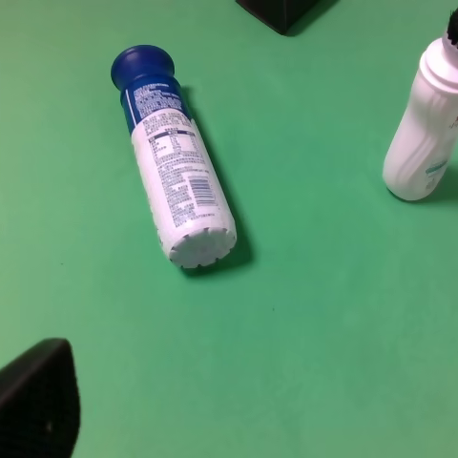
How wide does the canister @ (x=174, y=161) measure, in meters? 0.047 meters or so.
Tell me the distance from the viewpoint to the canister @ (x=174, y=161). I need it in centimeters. I'd estimate 37.6 centimeters.
